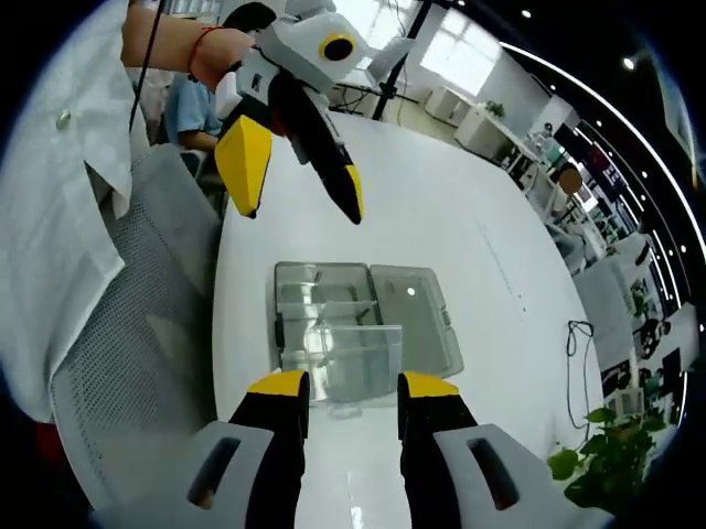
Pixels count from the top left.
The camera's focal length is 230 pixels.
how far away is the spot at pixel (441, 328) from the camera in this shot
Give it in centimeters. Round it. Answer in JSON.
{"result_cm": 31}
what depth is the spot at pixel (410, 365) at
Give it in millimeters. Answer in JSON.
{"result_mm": 267}
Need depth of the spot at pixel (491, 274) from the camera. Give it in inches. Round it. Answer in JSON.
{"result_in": 18}
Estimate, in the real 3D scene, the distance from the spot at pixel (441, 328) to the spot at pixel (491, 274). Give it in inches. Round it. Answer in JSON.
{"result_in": 9}
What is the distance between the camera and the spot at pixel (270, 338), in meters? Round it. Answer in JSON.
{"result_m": 0.26}
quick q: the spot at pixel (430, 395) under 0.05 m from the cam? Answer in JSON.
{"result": false}
